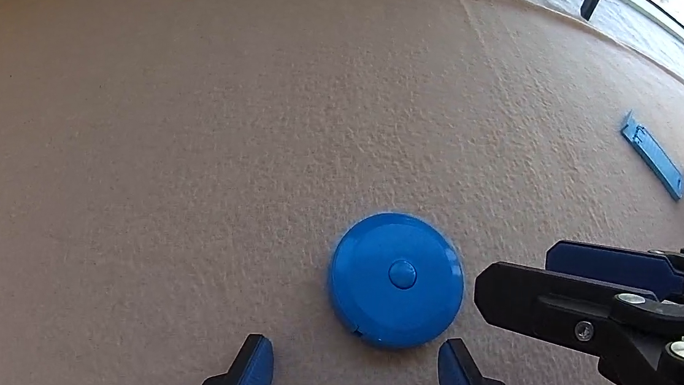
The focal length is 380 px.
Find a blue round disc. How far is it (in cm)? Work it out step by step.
Position in the image: (396, 275)
Endpoints: (338, 245), (454, 318)
Span in pixels = sqrt((454 - 338)**2 + (318 - 245)**2) = 137 px
Actual span ~ 4.9 cm
Distance = focal length * actual span / span in pixels = 380 * 4.9 / 137 = 13.6 cm
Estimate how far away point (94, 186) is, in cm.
13.1
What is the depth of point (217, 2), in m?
0.188
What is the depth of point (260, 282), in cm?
13.3
